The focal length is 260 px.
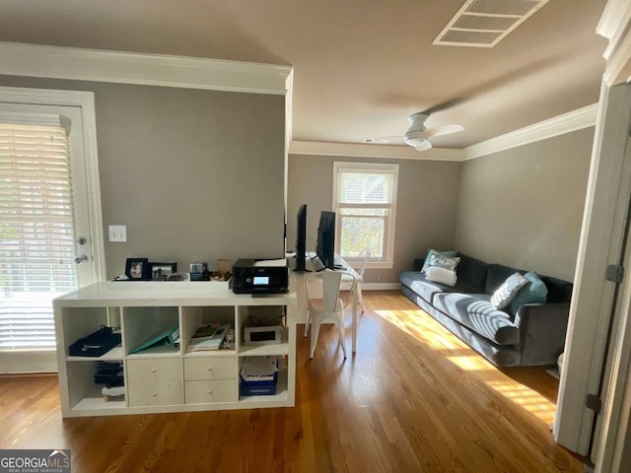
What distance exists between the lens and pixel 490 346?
7.80ft

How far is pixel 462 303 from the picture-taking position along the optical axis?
280 centimetres

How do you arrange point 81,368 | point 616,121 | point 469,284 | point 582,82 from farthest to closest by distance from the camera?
point 469,284
point 582,82
point 81,368
point 616,121

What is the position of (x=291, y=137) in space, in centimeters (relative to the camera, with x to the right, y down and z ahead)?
(-35, -143, 381)

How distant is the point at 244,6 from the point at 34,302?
2451 mm

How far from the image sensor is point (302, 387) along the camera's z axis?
200cm

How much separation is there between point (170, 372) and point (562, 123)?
13.9 feet

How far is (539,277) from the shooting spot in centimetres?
272

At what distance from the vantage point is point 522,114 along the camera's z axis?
276 cm

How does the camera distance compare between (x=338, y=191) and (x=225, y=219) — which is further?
(x=338, y=191)

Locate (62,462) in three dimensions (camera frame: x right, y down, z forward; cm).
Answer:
(-131, 117, 137)

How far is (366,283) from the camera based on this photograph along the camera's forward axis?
454 cm

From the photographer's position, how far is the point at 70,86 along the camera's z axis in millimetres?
1837

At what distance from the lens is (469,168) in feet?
14.1

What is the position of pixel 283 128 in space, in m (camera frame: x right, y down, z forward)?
(-0.24, -0.82, 2.02)

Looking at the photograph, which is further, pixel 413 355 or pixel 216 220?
pixel 413 355

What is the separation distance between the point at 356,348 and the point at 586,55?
275cm

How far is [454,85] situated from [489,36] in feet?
2.08

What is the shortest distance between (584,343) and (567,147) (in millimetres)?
2321

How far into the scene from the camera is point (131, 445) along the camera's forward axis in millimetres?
1470

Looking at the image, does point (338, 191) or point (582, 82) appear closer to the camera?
point (582, 82)

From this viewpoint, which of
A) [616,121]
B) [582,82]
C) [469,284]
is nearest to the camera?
[616,121]

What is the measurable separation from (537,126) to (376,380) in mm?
3302
